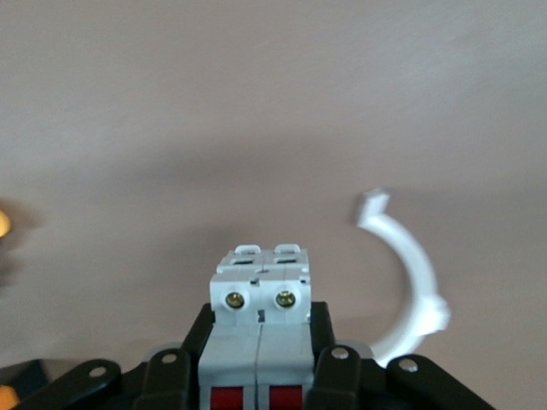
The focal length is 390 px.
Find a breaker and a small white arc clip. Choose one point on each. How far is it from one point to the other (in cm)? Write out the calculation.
Breaker: at (262, 325), depth ≈ 13.4 cm
Small white arc clip: at (422, 276), depth ≈ 27.6 cm
Offset across the image ≈ 10.6 cm
Depth offset = 27.6 - 13.4 = 14.2 cm
Straight-line distance = √(offset across the image² + depth offset²) = √(10.6² + 14.2²) = 17.7 cm
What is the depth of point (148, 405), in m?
0.09
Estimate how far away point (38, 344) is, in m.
0.31
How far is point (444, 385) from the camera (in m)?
0.10
